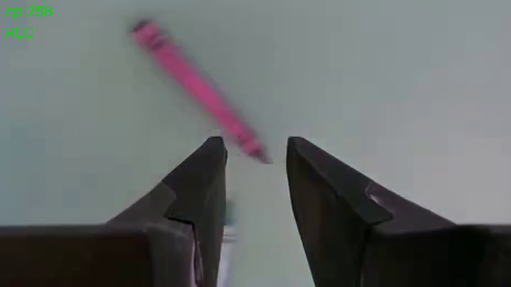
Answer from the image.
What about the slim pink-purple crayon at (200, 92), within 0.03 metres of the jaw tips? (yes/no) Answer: No
